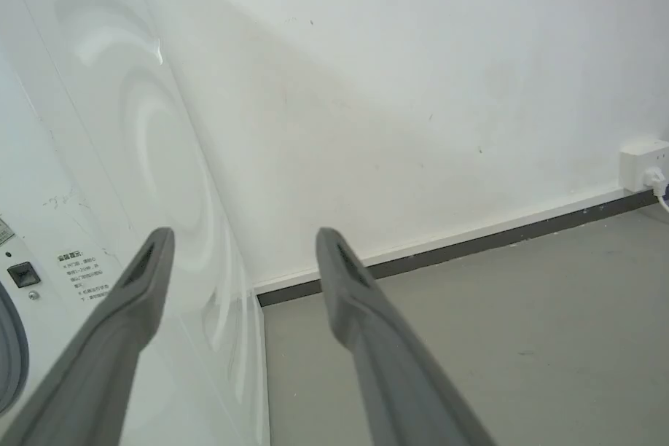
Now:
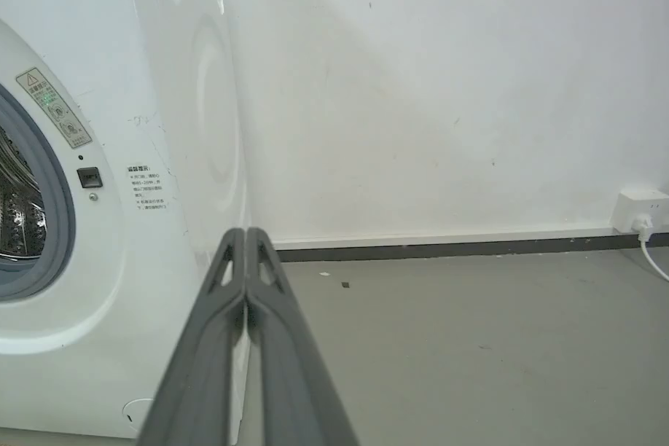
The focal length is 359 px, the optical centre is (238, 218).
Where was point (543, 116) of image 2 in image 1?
[518, 92]
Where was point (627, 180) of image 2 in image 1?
[624, 136]
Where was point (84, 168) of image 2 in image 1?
[15, 265]
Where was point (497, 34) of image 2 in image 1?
[448, 22]
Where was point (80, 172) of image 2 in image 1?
[12, 270]
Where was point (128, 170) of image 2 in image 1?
[59, 260]
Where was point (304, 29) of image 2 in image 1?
[251, 61]
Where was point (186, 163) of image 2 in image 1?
[130, 235]
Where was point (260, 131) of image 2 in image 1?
[231, 171]
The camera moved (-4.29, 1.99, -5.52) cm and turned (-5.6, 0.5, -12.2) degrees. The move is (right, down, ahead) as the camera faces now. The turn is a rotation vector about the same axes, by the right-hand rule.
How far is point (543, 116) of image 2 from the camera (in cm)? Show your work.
Match in image 1: (518, 92)
Lens distortion: too large to triangulate
Estimated depth ≈ 75.4 cm
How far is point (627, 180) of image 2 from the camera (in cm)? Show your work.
Match in image 1: (624, 136)
Lens distortion: too large to triangulate
Estimated depth ≈ 79.4 cm
